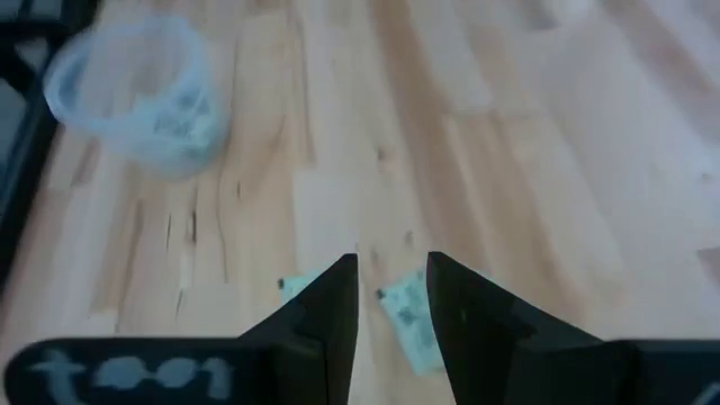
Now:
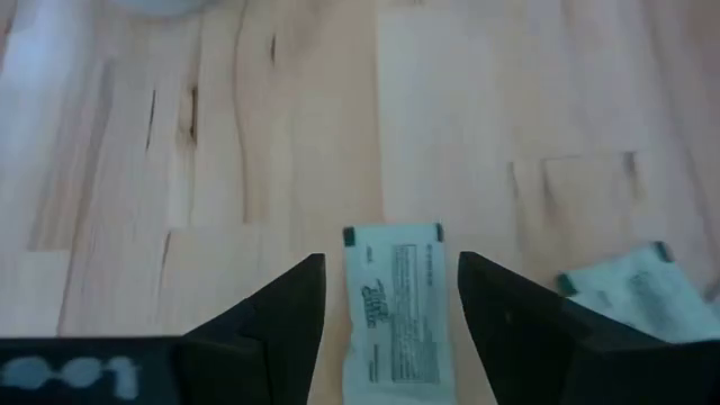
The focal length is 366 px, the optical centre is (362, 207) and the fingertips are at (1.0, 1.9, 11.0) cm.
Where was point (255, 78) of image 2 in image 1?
[229, 206]
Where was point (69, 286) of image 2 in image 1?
[118, 328]
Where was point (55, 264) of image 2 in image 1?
[108, 317]
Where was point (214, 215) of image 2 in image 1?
[207, 280]
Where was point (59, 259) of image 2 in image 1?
[110, 315]
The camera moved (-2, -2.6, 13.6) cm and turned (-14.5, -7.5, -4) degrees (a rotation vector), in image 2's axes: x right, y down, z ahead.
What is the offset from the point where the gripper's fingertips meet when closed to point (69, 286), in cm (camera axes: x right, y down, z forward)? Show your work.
Match in image 1: (118, 328)
Lens distortion: small
Corrected for the turn = (118, 328) rotated by (14.5, 7.5, 4) degrees = (186, 213)
Shift in x = 186 − 69 = 117 px
Pixels from centre = 186 − 362 = -176 px
Depth = (focal length × move right − pixels from centre × move ahead) / shift = (366 × (-2) − (-176) × 13.6) / 117 = (-732 − (-2393.6)) / 117 = 1661.6 / 117 = 14.2 cm
Right of the camera ≈ -11.6 cm
Down from the camera ≈ 3.1 cm
From the fingertips = (right, down, depth) − fingertips = (-11.6, 3.1, 14.2) − (1.0, 1.9, 11.0) = (-12.6, 1.2, 3.2) cm
Would closing now pinch that exact spot? no
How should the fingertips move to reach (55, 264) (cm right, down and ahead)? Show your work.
Match in image 1: (108, 317)
Lens distortion: small
Corrected for the turn = (108, 317) rotated by (14.5, 7.5, 4) degrees = (177, 202)
Shift in x = 177 − 55 = 122 px
Pixels from centre = 177 − 362 = -185 px
Depth = (focal length × move right − pixels from centre × move ahead) / shift = (366 × (-2) − (-185) × 13.6) / 122 = (-732 − (-2516)) / 122 = 1784 / 122 = 14.6 cm
Right of the camera ≈ -12.4 cm
Down from the camera ≈ 2.4 cm
From the fingertips = (right, down, depth) − fingertips = (-12.4, 2.4, 14.6) − (1.0, 1.9, 11.0) = (-13.4, 0.5, 3.6) cm
Would closing now pinch that exact spot? no
